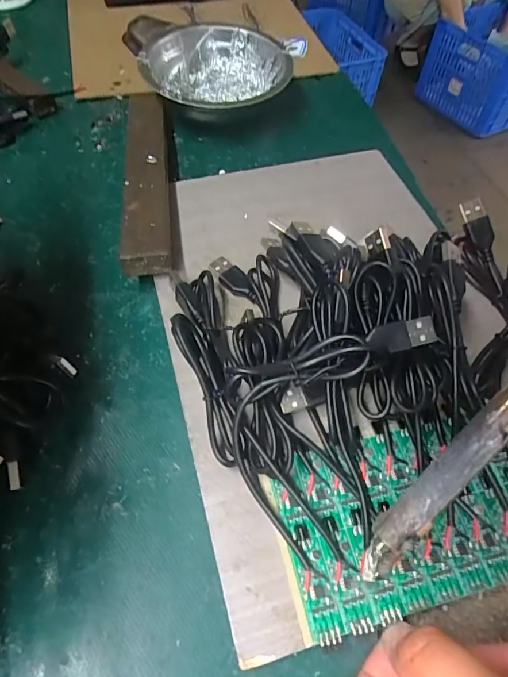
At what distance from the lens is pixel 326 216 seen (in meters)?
0.311

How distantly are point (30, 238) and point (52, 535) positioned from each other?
0.651 feet

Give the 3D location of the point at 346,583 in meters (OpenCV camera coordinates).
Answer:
(0.040, 0.106, 0.187)

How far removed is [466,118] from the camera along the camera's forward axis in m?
1.097

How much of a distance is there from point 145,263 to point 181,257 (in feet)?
0.094

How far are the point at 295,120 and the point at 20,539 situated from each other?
35.7 centimetres

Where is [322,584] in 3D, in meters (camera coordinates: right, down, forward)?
(0.030, 0.106, 0.186)

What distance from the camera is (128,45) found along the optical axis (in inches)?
16.25

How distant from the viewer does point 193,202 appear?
312 mm

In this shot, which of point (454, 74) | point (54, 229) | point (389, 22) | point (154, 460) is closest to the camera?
point (154, 460)

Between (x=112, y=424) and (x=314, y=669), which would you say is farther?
(x=112, y=424)

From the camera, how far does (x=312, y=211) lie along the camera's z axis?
1.021 feet

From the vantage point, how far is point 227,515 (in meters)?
0.202

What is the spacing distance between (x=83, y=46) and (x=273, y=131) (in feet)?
0.764

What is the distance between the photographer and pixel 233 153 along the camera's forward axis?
353 millimetres

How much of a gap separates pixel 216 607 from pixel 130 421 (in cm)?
9.9

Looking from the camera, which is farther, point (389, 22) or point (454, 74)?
point (389, 22)

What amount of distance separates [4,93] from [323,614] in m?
0.444

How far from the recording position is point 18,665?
17.5 cm

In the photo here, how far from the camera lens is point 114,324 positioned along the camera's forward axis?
0.874ft

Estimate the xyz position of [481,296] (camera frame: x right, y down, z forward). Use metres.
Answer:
(0.142, -0.026, 0.271)

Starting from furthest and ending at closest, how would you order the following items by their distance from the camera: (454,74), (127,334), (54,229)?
(454,74) → (54,229) → (127,334)
